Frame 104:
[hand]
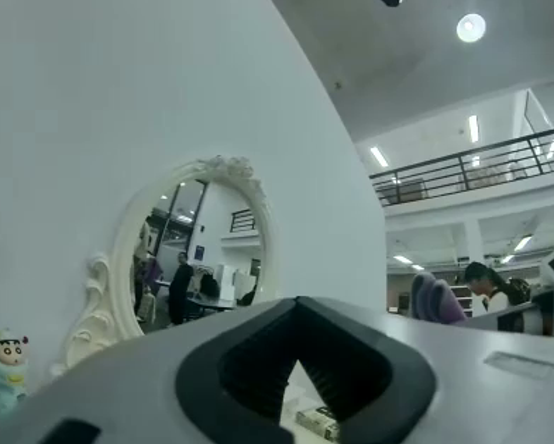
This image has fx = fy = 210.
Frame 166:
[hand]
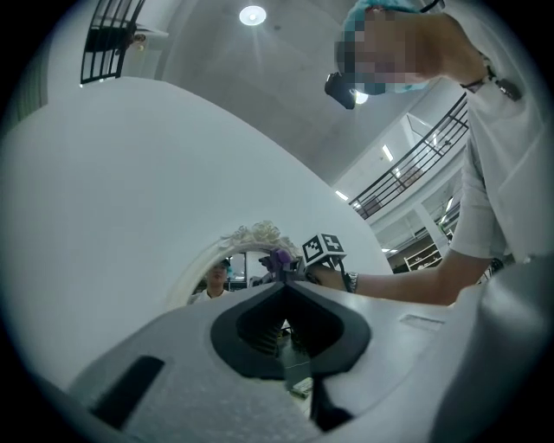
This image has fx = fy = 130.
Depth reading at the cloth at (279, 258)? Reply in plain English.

1.3 ft or so.

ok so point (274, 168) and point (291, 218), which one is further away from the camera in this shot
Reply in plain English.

point (274, 168)

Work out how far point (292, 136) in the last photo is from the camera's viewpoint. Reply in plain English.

That's 12.0 ft.

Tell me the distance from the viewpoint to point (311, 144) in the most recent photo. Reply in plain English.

Its depth is about 12.5 ft.

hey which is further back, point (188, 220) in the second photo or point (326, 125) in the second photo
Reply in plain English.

Point (326, 125) in the second photo, it's more distant.

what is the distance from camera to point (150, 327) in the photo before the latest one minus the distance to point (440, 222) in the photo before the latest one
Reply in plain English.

I'd say -8.3 ft.

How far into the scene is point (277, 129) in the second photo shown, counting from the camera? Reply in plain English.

Around 11.5 ft.

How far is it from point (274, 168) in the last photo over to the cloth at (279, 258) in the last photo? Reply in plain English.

They're about 2.1 ft apart.

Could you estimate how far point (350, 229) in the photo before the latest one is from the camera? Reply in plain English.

4.5 ft or so.

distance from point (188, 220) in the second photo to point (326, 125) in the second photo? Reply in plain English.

Roughly 15.1 ft.

